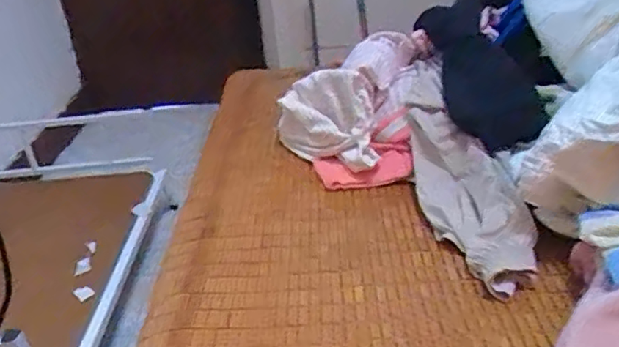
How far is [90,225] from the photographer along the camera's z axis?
1725 millimetres

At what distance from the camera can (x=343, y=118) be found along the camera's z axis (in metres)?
1.013

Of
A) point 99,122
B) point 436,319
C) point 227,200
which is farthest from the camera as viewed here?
point 99,122

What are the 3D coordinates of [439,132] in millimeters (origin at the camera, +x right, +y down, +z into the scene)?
(207, -65, 912)

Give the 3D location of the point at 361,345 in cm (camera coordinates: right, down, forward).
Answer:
(6.0, 19.6, 65.1)

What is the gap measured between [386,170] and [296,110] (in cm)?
22.6

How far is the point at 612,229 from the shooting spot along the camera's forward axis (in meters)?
0.648

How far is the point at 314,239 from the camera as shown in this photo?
33.69 inches

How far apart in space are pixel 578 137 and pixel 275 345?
0.433 m

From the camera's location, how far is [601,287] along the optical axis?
0.628 meters

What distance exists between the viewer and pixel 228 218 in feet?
2.998

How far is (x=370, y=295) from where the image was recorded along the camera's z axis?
28.70 inches

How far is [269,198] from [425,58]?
0.444m

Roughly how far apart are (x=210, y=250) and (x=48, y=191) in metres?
1.199

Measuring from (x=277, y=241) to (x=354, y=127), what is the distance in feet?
0.869

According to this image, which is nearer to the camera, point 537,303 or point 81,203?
point 537,303

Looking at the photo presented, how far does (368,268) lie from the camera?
775mm

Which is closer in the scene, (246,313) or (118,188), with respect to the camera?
(246,313)

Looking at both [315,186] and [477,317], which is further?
[315,186]

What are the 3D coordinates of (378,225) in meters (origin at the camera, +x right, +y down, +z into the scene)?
(0.105, 0.078, 0.867)

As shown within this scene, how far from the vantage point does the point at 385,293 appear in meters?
0.731

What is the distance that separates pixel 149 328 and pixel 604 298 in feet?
1.718

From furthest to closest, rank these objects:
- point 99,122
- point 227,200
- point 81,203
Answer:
point 99,122 > point 81,203 > point 227,200
